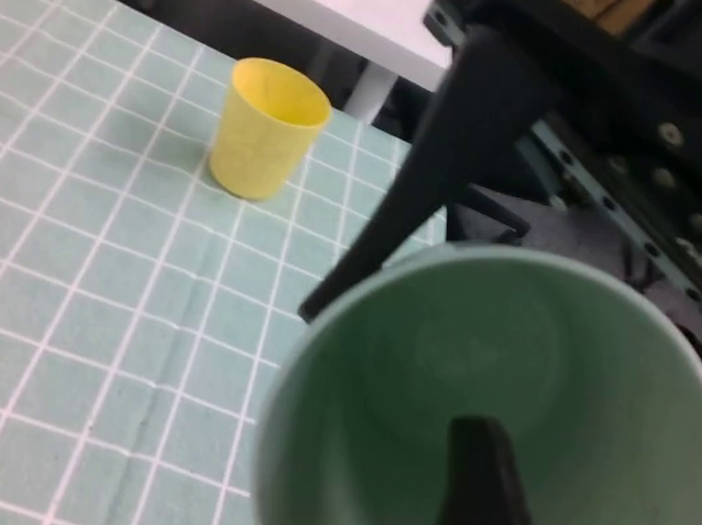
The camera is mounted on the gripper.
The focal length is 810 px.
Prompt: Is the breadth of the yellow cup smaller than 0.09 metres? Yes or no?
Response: Yes

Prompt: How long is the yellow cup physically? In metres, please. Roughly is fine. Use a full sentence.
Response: The physical length of the yellow cup comes to roughly 0.10 metres.

